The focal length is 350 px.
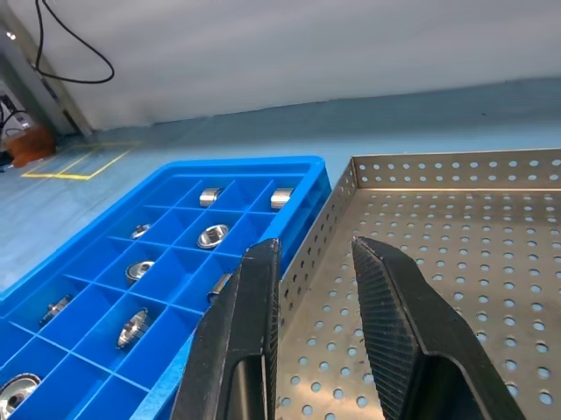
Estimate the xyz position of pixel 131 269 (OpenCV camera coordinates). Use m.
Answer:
(-0.151, 0.064, 0.362)

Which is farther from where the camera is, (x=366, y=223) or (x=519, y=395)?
(x=366, y=223)

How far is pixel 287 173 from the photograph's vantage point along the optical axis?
14.87 inches

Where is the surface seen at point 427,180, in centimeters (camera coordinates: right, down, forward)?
(15.6, -2.9, 35.0)

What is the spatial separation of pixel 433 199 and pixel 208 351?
325 millimetres

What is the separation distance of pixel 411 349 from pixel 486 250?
0.845 feet

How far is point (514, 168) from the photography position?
1.010 ft

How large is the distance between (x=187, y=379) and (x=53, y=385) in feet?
0.904

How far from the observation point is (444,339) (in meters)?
0.061

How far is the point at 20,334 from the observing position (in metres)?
0.334

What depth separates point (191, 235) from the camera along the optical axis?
365 mm

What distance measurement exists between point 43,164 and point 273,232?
103.6 cm

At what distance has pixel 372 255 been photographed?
0.084 m

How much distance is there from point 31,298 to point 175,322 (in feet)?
0.586

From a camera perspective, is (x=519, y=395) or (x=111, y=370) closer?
(x=519, y=395)

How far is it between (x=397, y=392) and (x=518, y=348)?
0.650 feet

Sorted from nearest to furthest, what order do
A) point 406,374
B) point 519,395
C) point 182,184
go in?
1. point 406,374
2. point 519,395
3. point 182,184

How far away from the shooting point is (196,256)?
0.335 meters

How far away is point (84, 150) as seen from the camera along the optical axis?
1013mm

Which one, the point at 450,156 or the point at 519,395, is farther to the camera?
the point at 450,156

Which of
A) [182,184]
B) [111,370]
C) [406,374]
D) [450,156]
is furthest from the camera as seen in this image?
[182,184]

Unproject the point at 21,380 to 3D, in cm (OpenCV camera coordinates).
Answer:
(-20.4, 13.9, 27.6)

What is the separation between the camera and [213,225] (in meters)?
0.380
